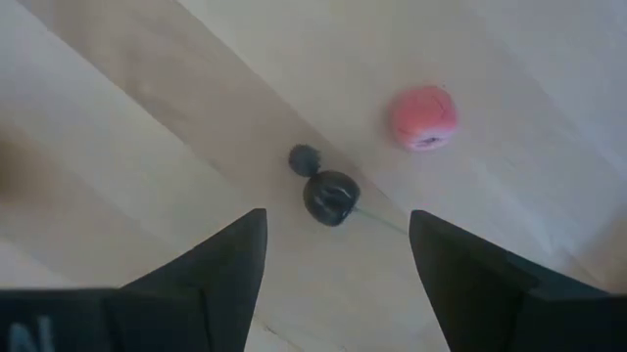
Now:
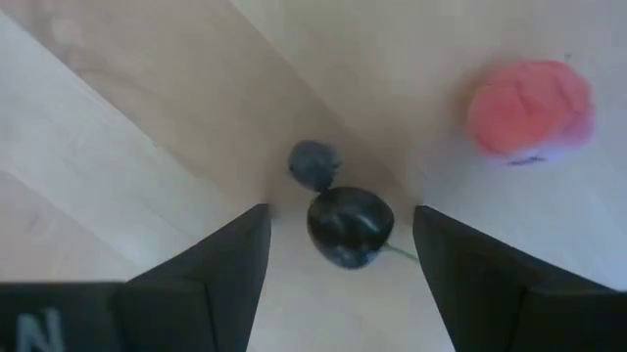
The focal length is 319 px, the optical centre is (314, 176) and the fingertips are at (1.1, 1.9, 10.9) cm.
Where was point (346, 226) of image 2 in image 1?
[331, 196]
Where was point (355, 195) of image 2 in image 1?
[335, 175]
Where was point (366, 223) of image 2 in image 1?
[344, 193]
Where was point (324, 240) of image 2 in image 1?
[316, 207]
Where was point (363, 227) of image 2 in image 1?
[342, 195]
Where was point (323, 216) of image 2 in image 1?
[314, 191]
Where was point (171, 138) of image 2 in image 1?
[209, 149]
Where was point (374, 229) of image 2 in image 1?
[349, 196]
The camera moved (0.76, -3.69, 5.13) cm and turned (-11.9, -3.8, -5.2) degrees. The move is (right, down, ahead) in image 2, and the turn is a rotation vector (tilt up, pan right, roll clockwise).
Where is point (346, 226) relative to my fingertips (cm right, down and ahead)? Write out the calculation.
In image 1: (331, 196)
Lens distortion: small
Corrected for the turn = (331, 196) rotated by (11.9, 3.8, 5.2) degrees = (354, 132)
Parallax in y = 132 − 226 = -94 px
Pixels from centre = 132 − 176 = -44 px
Depth = (focal length × move down − pixels from centre × move ahead) ÷ parallax = (319 × (-3.69) − (-44) × 5.13) ÷ (-94) = (-1177.11 − (-225.72)) ÷ (-94) = -951.39 ÷ (-94) = 10.1 cm
Right of the camera = (x − centre x) × depth ÷ focal length = (346 − 314) × 10.1 ÷ 319 = 1.0 cm
Down from the camera = (y − centre y) × depth ÷ focal length = (226 − 176) × 10.1 ÷ 319 = 1.6 cm
Offset = (right, down, depth) − fingertips = (1.0, 1.6, 10.1) − (1.1, 1.9, 10.9) = (-0.1, -0.3, -0.8) cm
Between the fingers? yes
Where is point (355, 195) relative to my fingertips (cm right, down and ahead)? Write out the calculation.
In image 1: (335, 175)
Lens distortion: small
Corrected for the turn = (335, 175) rotated by (11.9, 3.8, 5.2) degrees = (360, 111)
Parallax in y = 111 − 195 = -84 px
Pixels from centre = 111 − 176 = -65 px
Depth = (focal length × move down − pixels from centre × move ahead) ÷ parallax = (319 × (-3.69) − (-65) × 5.13) ÷ (-84) = (-1177.11 − (-333.45)) ÷ (-84) = -843.66 ÷ (-84) = 10.0 cm
Right of the camera = (x − centre x) × depth ÷ focal length = (355 − 314) × 10.0 ÷ 319 = 1.3 cm
Down from the camera = (y − centre y) × depth ÷ focal length = (195 − 176) × 10.0 ÷ 319 = 0.6 cm
Offset = (right, down, depth) − fingertips = (1.3, 0.6, 10.0) − (1.1, 1.9, 10.9) = (0.2, -1.3, -0.9) cm
Between the fingers? maybe
